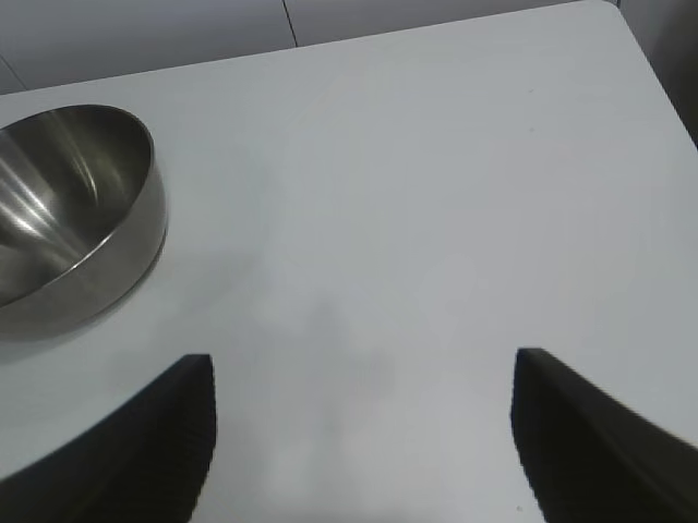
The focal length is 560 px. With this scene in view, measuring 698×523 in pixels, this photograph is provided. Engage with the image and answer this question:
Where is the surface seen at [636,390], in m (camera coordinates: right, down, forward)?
(0.161, 0.080, 0.321)

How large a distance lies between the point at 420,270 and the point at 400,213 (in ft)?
0.195

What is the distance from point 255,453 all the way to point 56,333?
0.580 ft

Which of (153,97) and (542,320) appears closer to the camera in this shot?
(542,320)

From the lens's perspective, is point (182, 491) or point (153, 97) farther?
point (153, 97)

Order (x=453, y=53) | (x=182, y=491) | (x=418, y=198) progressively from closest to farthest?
(x=182, y=491)
(x=418, y=198)
(x=453, y=53)

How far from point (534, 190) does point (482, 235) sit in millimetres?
60

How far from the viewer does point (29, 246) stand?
1.517 feet

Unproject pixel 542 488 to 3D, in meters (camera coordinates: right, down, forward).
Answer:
(0.036, 0.045, 0.106)

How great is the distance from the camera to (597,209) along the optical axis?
408 millimetres

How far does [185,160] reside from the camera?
518 mm

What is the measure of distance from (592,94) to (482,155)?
11.9cm

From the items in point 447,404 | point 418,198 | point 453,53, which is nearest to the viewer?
point 447,404

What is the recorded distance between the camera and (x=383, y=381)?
348mm

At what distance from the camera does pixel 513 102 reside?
500mm

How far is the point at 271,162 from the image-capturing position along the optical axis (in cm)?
49.9

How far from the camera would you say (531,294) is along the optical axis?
0.372 m

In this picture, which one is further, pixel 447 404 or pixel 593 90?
pixel 593 90

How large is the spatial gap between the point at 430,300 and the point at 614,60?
1.016 feet

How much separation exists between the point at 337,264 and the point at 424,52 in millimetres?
277

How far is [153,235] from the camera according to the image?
421 millimetres

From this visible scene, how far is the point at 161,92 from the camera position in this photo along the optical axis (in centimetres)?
59.8

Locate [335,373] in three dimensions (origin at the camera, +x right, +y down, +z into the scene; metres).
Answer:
(-0.011, 0.079, 0.356)
